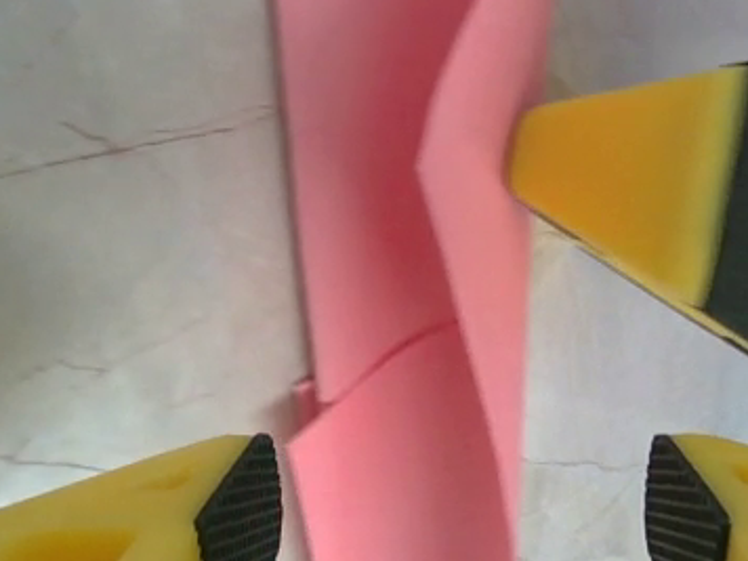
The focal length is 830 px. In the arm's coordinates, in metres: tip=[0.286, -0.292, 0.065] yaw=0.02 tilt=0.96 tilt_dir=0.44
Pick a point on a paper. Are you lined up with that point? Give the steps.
Paper: at (404, 78)
Spot straight below the gripper: (206, 384)
Gap right in the image ~ 0.040 m
Gap up in the image ~ 0.044 m
Image right, in the arm's axes = (cos(yaw), sin(yaw)) = (cos(0.02), sin(0.02)) = (1.000, 0.020)
Image up, in the arm's axes = (-sin(yaw), cos(yaw)) = (-0.020, 1.000)
Move = gap right * image right + gap up * image up = 0.040 * (1.000, 0.020) + 0.044 * (-0.020, 1.000) = (0.039, 0.045) m
Goal = tip + move = (0.286, -0.292) + (0.039, 0.045) = (0.325, -0.247) m
Distance to move = sqrt(0.039**2 + 0.045**2) = 0.060 m
Lined up (within 0.02 m)? 0.060 >= 0.02, so no
